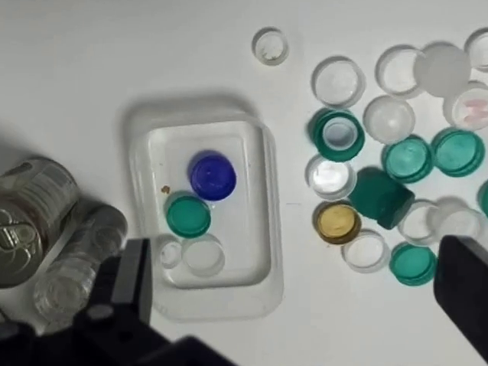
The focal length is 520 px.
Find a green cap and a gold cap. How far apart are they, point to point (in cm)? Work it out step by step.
Green cap: pixel (189, 217), depth: about 47.2 cm
Gold cap: pixel (337, 223), depth: about 47.3 cm
Gap in the image plane: about 13.4 cm
Depth gap = 47.3 - 47.2 = 0.1 cm
Total distance = sqrt(gap in the image plane^2 + depth gap^2) = sqrt(13.4^2 + 0.1^2) = 13.4 cm
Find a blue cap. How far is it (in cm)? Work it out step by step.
Position in the image: (213, 177)
Edges: (204, 150), (220, 200)
Apparent size = sqrt((220 - 204)^2 + (200 - 150)^2) = 52 px
Physical size: about 4.6 cm
Distance = focal length * physical size / apparent size = 520 * 4.6 / 52 = 46.0 cm
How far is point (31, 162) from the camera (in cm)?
45.7
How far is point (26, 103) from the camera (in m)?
0.456
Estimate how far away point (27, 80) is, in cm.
44.9
